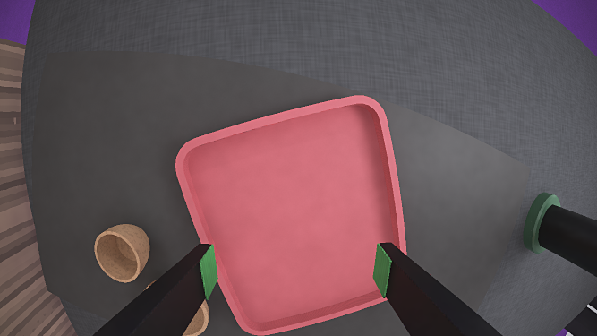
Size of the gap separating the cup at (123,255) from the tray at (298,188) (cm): 5.0 cm
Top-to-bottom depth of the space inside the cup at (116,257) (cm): 2.9 cm
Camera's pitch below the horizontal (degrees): 80 deg
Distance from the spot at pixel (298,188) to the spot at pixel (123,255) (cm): 17.7 cm
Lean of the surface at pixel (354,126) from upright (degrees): 90 deg
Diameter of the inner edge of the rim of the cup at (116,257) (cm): 4.2 cm
